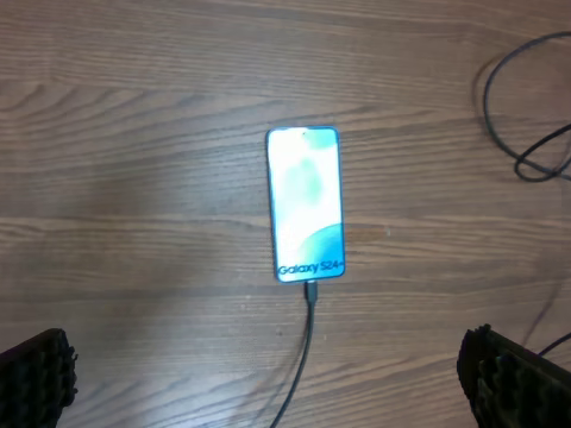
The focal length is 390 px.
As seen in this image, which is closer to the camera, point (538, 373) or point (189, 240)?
point (538, 373)

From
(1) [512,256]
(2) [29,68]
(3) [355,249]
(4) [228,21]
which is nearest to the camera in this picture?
(2) [29,68]

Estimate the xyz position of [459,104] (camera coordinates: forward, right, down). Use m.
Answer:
(0.457, 0.199, -0.126)

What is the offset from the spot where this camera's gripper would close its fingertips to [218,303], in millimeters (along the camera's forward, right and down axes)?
(295, -61, 57)

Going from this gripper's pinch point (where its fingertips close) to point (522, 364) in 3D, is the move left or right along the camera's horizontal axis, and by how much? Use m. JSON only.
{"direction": "right", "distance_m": 0.054}

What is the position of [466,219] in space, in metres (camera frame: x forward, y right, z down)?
(0.467, 0.211, 0.006)

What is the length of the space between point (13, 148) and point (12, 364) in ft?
1.102

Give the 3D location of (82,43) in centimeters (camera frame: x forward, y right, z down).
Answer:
(34.4, -18.8, -15.8)

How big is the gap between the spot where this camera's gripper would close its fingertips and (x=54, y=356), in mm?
46

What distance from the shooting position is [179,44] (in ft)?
1.209

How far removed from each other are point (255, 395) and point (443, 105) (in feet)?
1.252

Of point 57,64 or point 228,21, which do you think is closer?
point 57,64

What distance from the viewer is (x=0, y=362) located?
0.071 m

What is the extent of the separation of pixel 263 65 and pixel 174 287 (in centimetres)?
24.0

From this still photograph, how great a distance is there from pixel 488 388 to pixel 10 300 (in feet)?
1.279

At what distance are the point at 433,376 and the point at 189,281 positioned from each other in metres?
0.308

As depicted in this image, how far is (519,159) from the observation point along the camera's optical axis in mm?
435

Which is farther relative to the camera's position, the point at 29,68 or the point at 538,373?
the point at 29,68

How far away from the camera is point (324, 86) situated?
41.1 centimetres

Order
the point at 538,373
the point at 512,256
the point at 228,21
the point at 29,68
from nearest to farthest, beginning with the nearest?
the point at 538,373 → the point at 29,68 → the point at 228,21 → the point at 512,256

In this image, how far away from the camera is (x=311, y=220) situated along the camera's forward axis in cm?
40.5

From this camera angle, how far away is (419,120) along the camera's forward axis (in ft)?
1.456

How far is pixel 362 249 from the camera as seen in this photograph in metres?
0.431

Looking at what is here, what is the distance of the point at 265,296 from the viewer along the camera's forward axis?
1.323ft

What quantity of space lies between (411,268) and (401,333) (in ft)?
0.248

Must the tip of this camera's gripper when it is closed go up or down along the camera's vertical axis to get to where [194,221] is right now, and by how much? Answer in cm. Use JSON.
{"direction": "up", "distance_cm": 2.6}

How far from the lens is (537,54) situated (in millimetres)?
484
